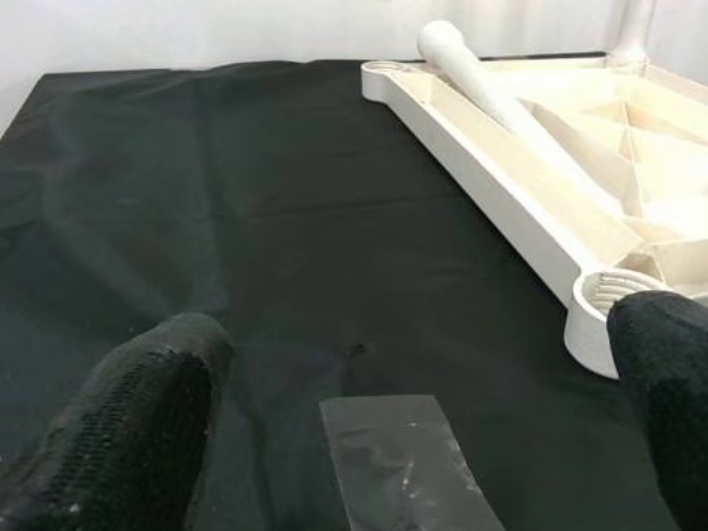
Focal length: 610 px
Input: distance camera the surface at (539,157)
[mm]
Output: About 397 mm
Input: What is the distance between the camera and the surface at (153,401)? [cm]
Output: About 7.4 cm
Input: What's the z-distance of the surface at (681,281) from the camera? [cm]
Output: About 30.4 cm
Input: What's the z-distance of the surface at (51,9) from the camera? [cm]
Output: About 71.2 cm
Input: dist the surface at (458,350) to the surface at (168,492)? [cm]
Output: About 25.5 cm
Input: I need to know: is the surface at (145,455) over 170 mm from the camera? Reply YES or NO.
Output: NO
